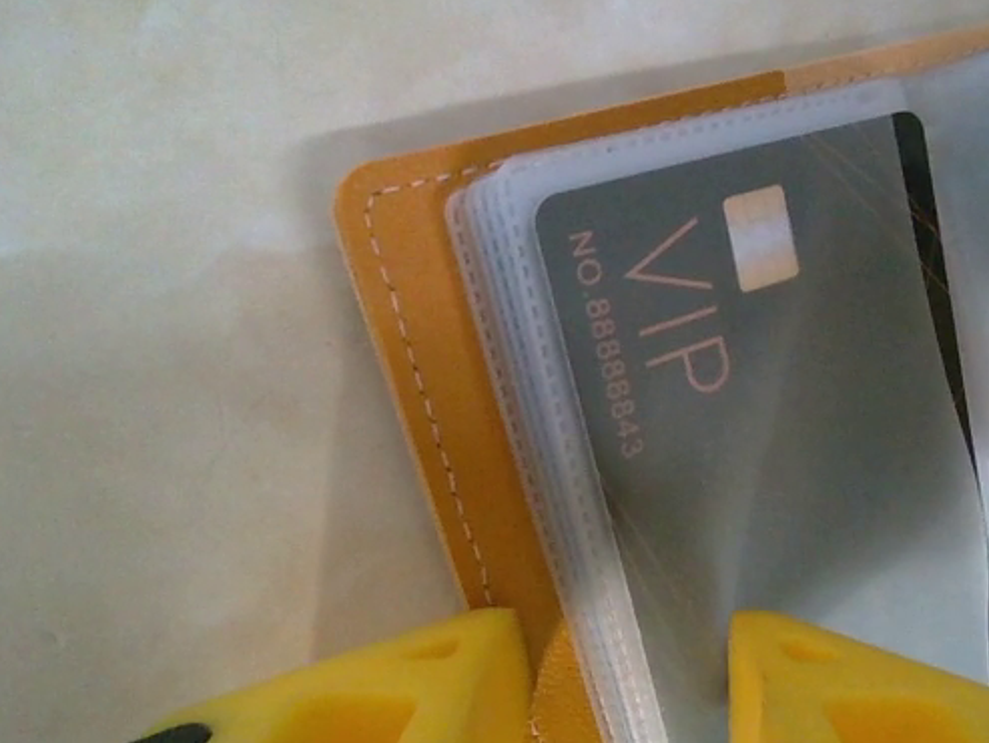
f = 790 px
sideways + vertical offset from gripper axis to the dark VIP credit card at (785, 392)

0.8 inches to the right / 1.0 inches up

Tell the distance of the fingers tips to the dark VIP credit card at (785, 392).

1.4 inches

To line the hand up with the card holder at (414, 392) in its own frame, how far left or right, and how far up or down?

0.9 inches to the left / 1.2 inches up

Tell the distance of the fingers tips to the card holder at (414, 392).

1.5 inches

